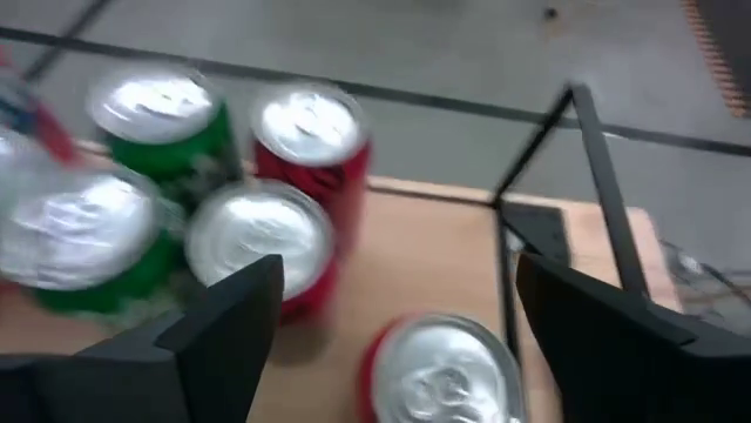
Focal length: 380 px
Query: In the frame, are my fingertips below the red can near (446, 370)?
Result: No.
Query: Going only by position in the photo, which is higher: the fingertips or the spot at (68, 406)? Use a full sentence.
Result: In the photo, the fingertips appear higher than the spot at (68, 406).
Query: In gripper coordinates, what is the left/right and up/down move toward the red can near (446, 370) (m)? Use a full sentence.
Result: To line the gripper up with the red can near (446, 370) in its own frame, it should move 0.016m to the right and 0.048m down.
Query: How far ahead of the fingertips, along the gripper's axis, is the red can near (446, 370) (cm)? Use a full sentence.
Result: For the fingertips to be even with the red can near (446, 370), the arm must advance 1.4cm.
